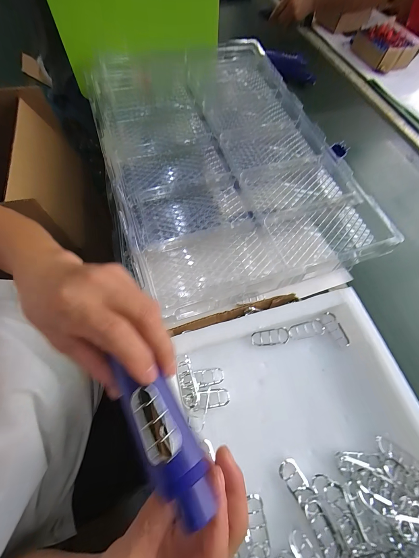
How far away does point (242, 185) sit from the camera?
431 millimetres

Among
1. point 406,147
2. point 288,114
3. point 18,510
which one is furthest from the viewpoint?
point 406,147

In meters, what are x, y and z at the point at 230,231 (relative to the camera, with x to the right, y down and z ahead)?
(0.034, -0.079, 0.385)

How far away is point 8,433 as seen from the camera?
25.1 cm

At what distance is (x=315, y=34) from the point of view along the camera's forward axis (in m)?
0.808

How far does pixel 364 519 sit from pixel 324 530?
0.140ft

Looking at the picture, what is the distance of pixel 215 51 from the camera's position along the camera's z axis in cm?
56.8

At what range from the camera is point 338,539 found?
23.2cm

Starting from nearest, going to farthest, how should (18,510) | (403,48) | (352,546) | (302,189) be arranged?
1. (352,546)
2. (18,510)
3. (302,189)
4. (403,48)

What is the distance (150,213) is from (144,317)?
27.1cm

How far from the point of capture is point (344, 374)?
0.303 metres

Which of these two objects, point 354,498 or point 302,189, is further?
point 302,189

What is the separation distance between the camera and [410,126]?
2.100 feet

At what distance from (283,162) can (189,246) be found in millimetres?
263

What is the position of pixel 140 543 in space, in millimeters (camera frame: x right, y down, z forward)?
(-47, 180, 158)

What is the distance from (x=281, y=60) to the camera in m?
0.723

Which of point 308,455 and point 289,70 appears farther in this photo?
point 289,70

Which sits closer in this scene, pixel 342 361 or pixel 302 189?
pixel 342 361

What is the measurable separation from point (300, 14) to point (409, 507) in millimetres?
1180

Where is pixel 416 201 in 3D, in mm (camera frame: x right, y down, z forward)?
(550, -206, 616)

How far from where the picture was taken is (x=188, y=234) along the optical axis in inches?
14.80

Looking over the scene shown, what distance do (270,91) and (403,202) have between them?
0.457m

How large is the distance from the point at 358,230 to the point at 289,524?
1.360 ft
